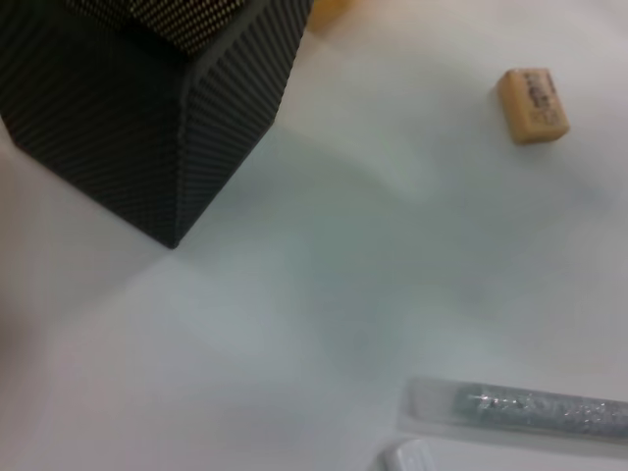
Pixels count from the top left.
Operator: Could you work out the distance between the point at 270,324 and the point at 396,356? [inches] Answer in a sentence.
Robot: Measured point to point, the point at 270,324 and the point at 396,356 are 1.9 inches apart.
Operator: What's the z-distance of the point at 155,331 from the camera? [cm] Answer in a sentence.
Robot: The camera sees the point at 155,331 at a depth of 20.9 centimetres.
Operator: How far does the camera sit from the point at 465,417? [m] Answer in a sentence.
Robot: From the viewpoint of this photo, the point at 465,417 is 0.221 metres away.
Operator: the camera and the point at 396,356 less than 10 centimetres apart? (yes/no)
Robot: No
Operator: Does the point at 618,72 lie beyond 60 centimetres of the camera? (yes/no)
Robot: No
